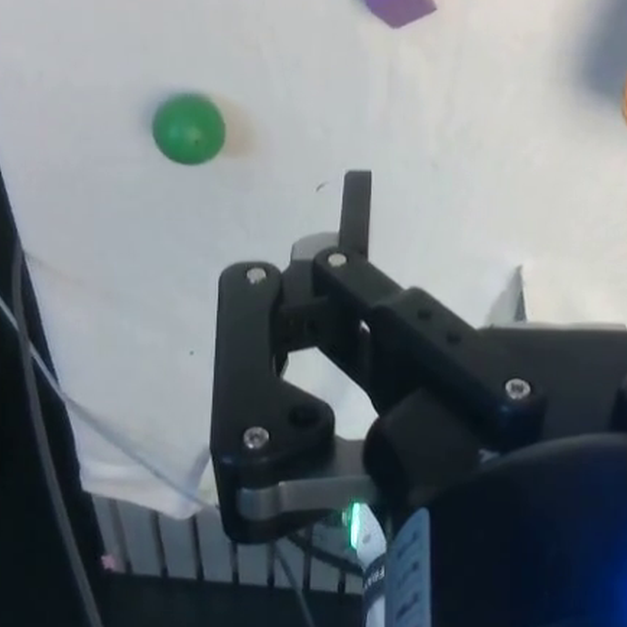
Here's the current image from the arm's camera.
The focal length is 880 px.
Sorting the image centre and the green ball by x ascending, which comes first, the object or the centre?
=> The object.
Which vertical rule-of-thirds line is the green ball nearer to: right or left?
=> Left.
